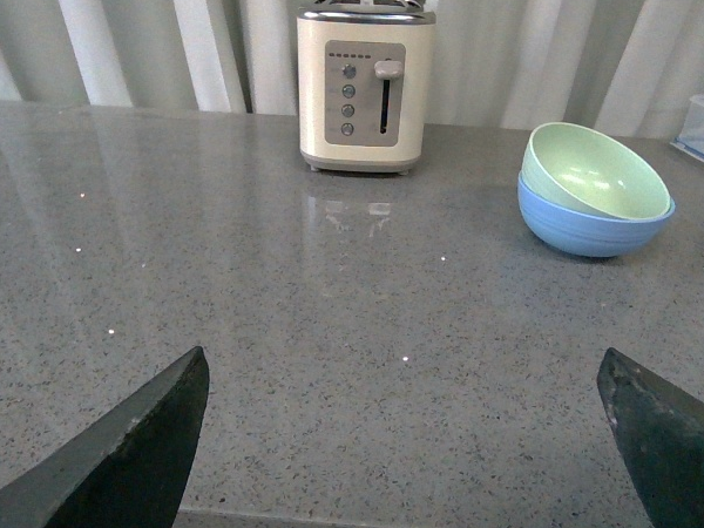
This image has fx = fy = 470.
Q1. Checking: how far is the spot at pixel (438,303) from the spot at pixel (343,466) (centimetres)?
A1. 15.9

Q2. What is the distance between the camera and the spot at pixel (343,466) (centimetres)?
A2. 24.1

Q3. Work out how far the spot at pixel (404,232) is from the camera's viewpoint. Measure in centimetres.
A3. 45.8

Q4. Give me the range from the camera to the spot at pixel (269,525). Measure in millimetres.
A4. 217

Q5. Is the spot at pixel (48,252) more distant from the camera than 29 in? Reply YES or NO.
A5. NO

